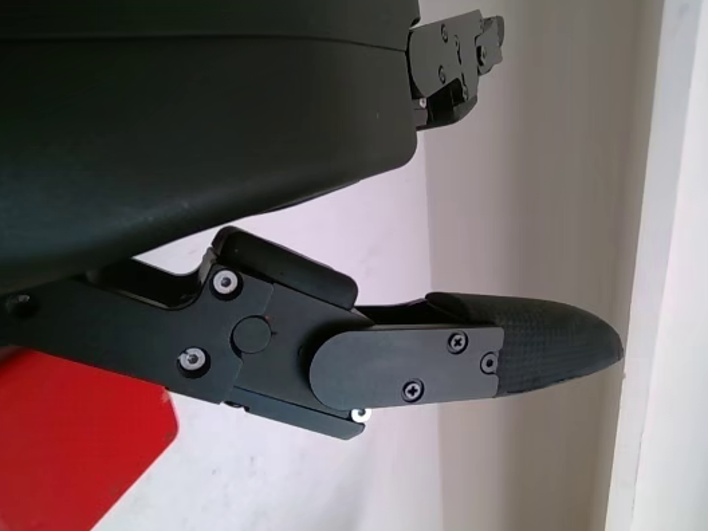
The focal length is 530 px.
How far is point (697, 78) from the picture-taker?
0.925 ft

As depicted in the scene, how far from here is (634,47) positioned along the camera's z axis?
29.8 centimetres

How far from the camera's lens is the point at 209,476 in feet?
0.602

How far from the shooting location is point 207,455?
181 millimetres
